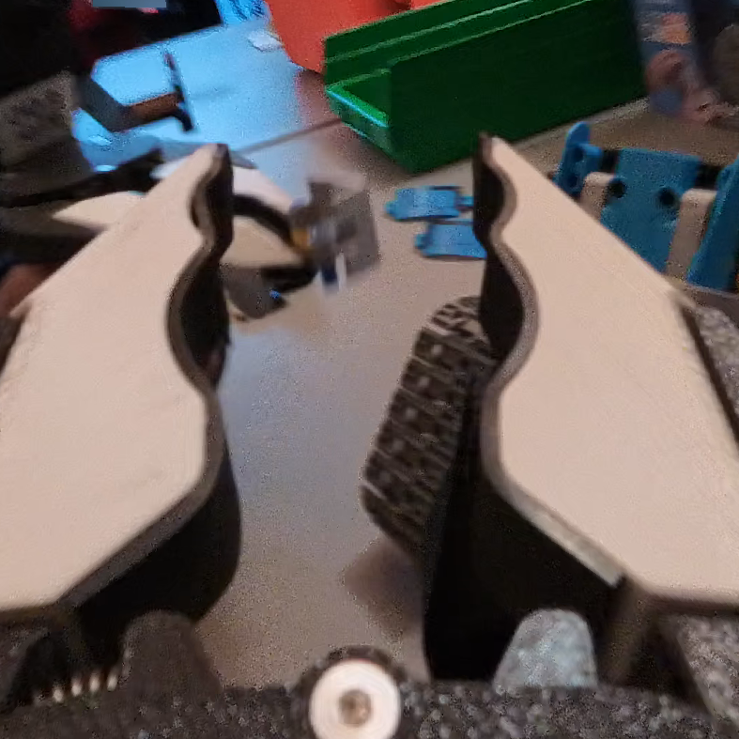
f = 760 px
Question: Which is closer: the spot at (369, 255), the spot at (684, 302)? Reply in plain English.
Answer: The spot at (684, 302), by the look of it.

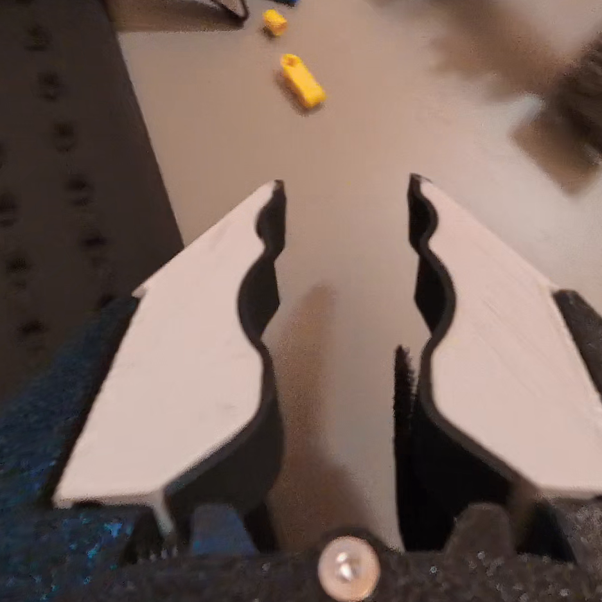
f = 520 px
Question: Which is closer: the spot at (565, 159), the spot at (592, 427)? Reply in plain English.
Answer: The spot at (592, 427), by the look of it.

